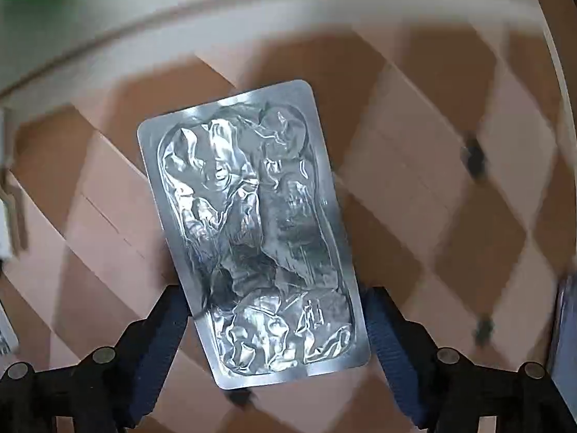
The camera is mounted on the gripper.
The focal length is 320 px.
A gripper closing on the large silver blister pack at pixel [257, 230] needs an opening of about seven centimetres.
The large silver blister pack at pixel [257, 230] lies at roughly twelve centimetres from the camera.
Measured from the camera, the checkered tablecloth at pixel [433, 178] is twelve centimetres away.
